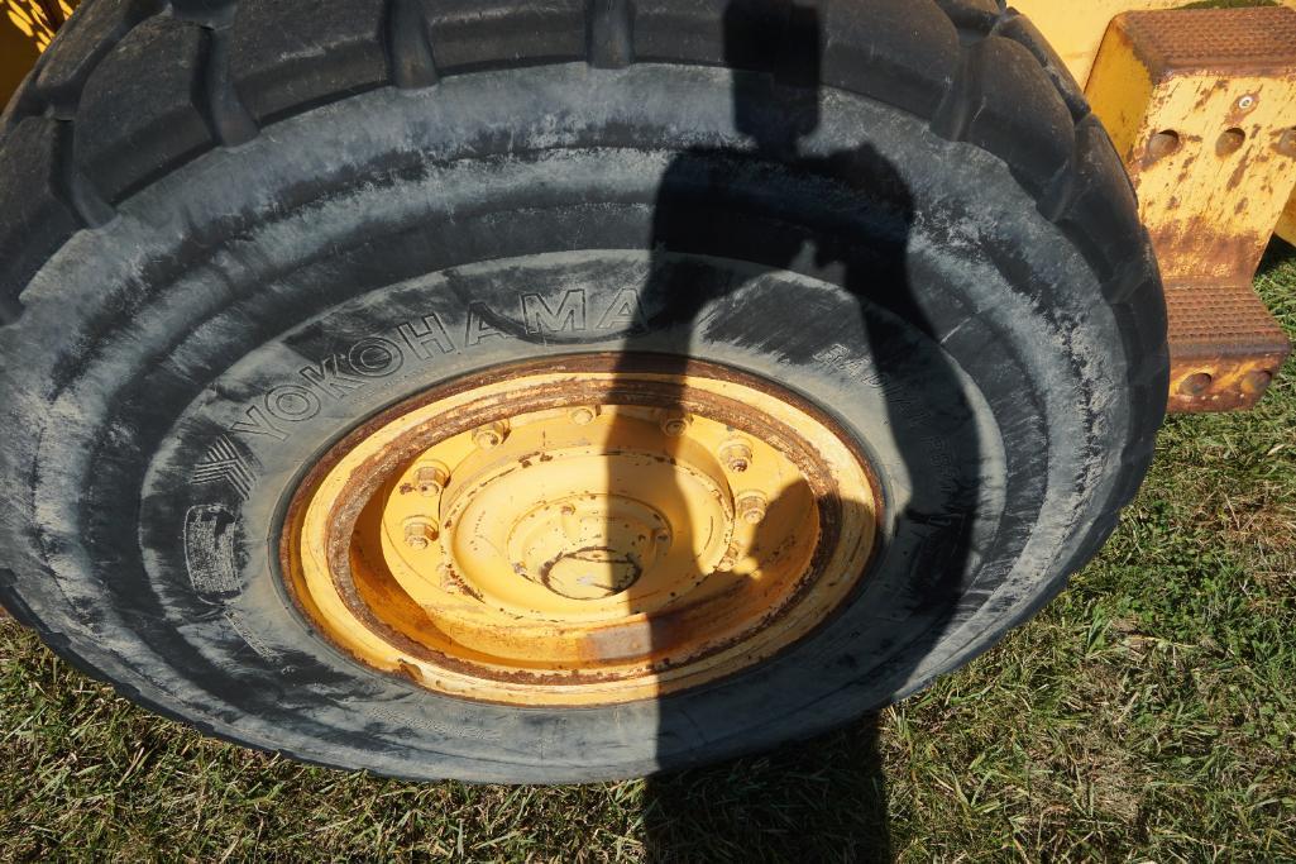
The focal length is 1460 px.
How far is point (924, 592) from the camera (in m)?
1.834
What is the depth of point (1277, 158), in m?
1.868
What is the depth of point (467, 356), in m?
1.524
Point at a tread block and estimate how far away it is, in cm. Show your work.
Location: (144, 108)
Edge pixels: (103, 196), (185, 22)
Span in the image = √((185 - 103)² + (196 - 22)²) = 192 px
True span ≈ 18.0 cm
Distance from the camera = focal length × true span / span in the image = 1460 × 18.0 / 192 = 136.9 cm
